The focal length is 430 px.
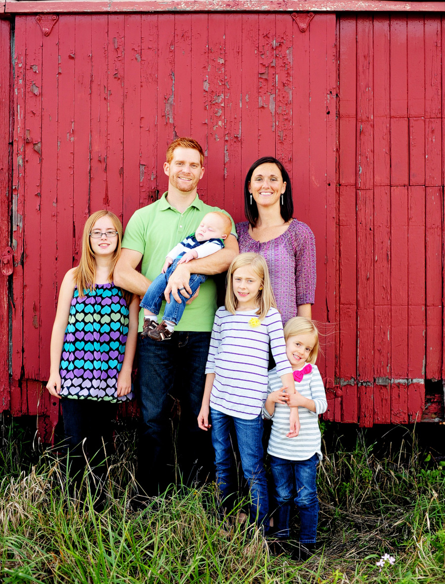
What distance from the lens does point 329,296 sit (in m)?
3.32

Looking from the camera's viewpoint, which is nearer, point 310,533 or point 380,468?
point 310,533

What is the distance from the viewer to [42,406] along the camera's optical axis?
11.0 feet

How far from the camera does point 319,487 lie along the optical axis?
3.08 metres

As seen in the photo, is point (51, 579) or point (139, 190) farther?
point (139, 190)

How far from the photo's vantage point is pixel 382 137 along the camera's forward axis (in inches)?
132

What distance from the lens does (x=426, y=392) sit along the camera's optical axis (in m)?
3.46

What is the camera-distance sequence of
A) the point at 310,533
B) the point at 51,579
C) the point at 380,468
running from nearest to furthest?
the point at 51,579, the point at 310,533, the point at 380,468

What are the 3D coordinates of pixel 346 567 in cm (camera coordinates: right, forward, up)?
(70, 242, -155)

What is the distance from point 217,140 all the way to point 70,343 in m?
1.84

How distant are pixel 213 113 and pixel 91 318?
1806 mm

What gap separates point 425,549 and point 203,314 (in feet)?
5.92

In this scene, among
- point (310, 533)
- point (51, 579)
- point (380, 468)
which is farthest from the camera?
point (380, 468)

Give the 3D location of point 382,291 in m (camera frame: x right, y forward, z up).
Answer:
(1.25, 3.36, 0.01)

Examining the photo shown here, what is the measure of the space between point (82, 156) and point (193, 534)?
2711mm

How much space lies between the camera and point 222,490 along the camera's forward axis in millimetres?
2566

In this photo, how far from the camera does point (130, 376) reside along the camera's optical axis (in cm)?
271

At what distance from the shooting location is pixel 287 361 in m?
2.43

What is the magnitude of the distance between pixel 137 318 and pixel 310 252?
1200 millimetres

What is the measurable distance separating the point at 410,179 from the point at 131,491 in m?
3.04

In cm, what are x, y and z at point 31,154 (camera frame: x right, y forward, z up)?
(-146, 331, 105)

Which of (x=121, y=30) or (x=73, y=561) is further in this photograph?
(x=121, y=30)

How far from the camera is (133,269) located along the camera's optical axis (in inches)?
107
